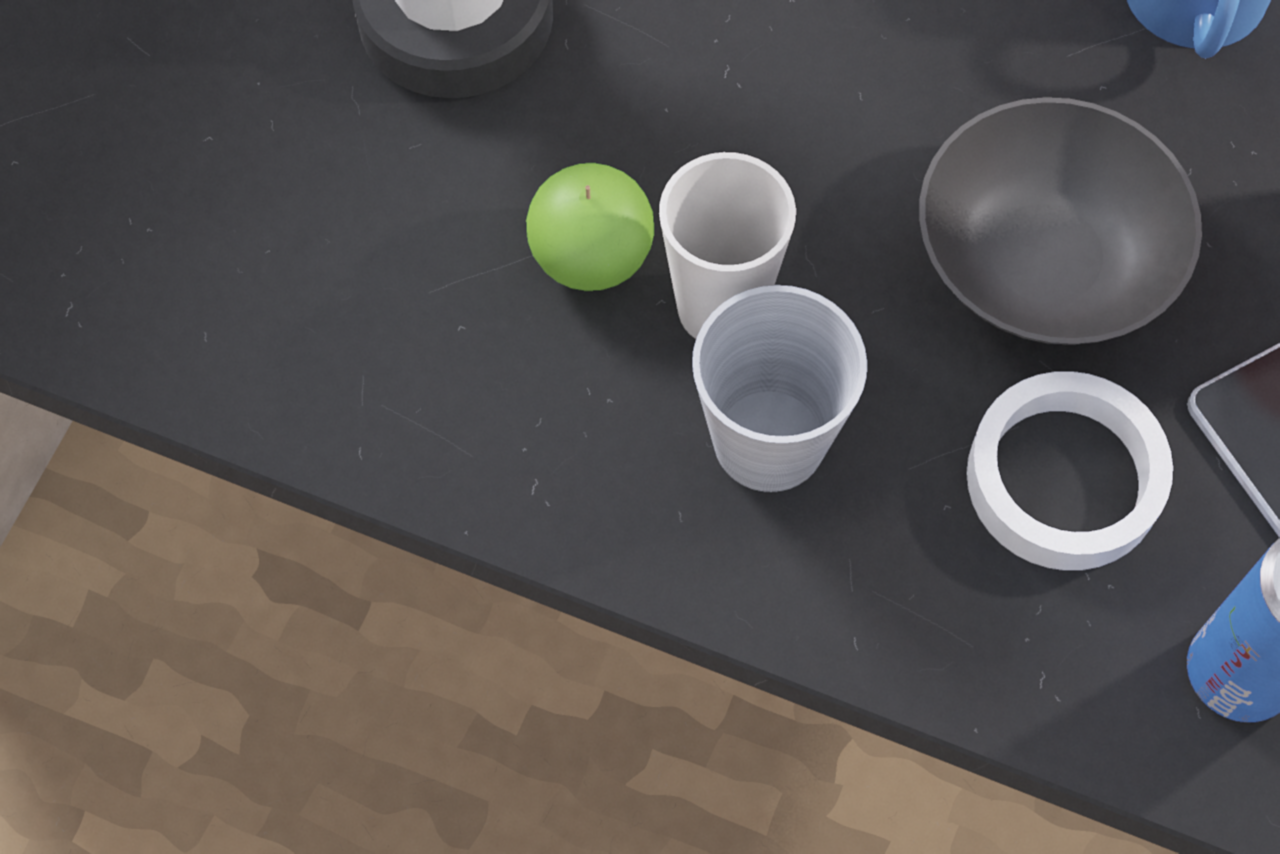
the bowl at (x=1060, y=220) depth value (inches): 41
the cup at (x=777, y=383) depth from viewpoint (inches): 39
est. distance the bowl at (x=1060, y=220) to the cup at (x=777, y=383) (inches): 7
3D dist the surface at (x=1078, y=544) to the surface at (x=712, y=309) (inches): 8
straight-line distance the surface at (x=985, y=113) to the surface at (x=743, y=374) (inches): 8
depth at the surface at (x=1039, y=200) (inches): 41
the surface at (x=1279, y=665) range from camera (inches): 34
